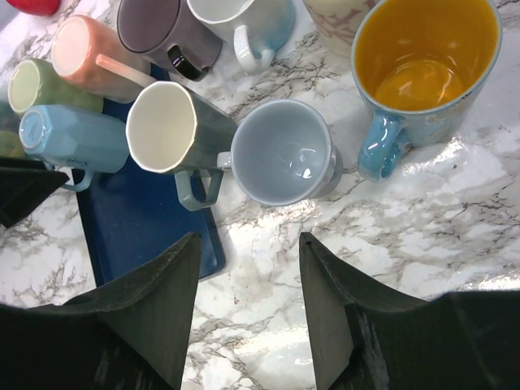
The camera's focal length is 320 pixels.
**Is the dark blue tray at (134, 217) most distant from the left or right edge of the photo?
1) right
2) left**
1

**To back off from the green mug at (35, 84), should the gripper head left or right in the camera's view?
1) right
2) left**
1

